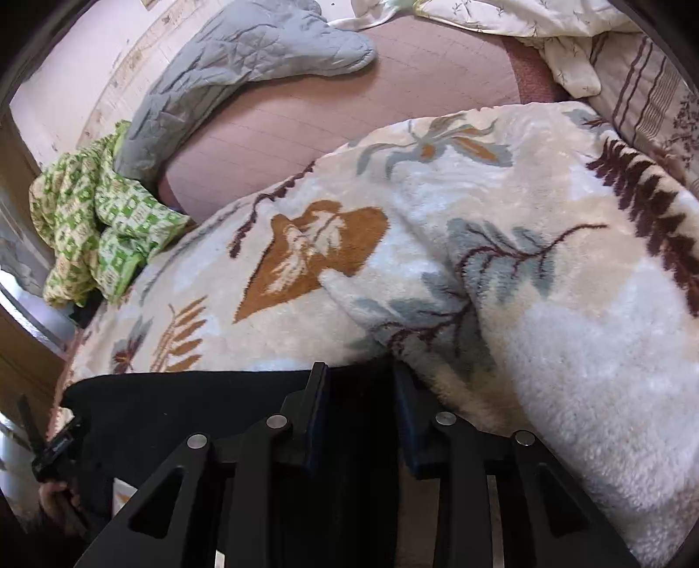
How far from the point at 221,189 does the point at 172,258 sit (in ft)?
0.48

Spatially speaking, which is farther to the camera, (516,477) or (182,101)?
(182,101)

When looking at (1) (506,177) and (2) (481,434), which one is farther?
(1) (506,177)

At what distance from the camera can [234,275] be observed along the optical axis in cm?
23.6

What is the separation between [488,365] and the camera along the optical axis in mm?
97

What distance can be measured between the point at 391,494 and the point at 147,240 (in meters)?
0.52

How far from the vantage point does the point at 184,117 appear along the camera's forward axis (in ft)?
0.96

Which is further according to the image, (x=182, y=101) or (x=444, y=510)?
(x=182, y=101)

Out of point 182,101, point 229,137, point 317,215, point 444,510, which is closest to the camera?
point 444,510

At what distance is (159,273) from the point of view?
35.8 centimetres

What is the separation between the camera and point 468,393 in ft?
0.31

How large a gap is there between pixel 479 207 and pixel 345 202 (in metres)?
0.13

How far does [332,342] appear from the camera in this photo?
14.9 cm

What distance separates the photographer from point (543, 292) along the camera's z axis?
0.261 feet

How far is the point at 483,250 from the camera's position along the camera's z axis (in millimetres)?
99

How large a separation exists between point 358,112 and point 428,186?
23.6 cm

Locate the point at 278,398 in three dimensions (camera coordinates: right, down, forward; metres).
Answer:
(-0.043, 0.053, 0.137)

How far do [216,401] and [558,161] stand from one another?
0.920 feet

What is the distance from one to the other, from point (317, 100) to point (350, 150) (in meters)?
0.11

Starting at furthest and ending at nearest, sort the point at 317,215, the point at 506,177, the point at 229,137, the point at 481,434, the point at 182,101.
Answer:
the point at 229,137, the point at 182,101, the point at 317,215, the point at 506,177, the point at 481,434

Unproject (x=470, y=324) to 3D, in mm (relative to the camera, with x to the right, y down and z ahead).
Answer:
(51, 10, 113)

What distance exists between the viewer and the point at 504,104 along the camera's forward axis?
24.7 cm

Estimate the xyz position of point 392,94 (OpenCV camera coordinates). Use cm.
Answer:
(4.8, -27.1, 27.4)
